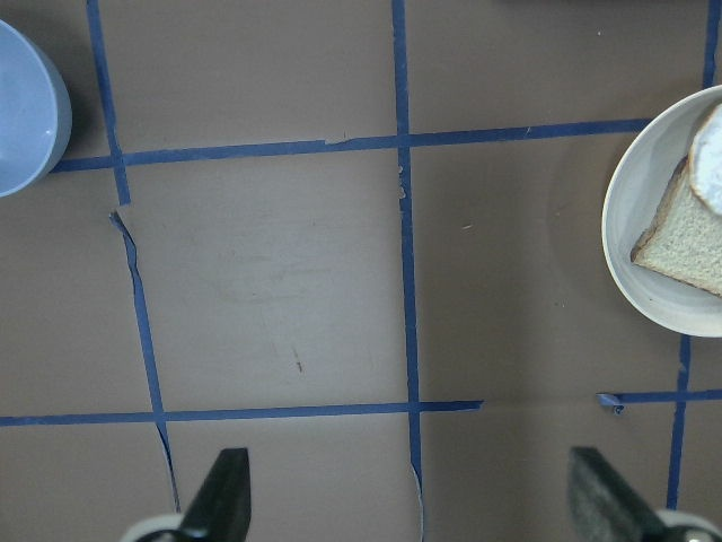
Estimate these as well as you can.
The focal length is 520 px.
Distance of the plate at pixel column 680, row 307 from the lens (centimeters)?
44.2 centimetres
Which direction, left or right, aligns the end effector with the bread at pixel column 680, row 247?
right
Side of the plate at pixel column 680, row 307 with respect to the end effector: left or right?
right
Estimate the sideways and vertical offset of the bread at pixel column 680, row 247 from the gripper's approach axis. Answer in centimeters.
right 24.0 centimetres, then up 4.8 centimetres
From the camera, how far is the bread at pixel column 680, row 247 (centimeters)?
42.0 centimetres
